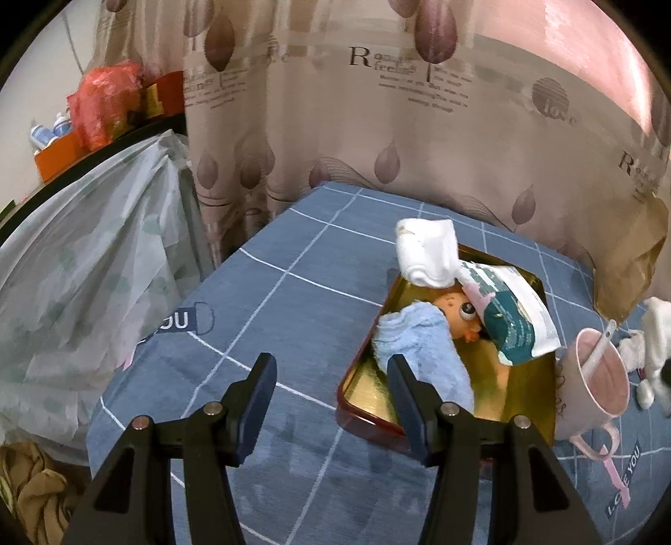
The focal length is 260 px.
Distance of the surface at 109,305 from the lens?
0.458 m
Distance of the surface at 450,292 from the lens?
0.231 m
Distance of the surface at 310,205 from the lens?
0.422 m
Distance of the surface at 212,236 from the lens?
0.590 m
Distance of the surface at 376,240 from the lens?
0.364 m
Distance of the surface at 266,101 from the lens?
0.372 m
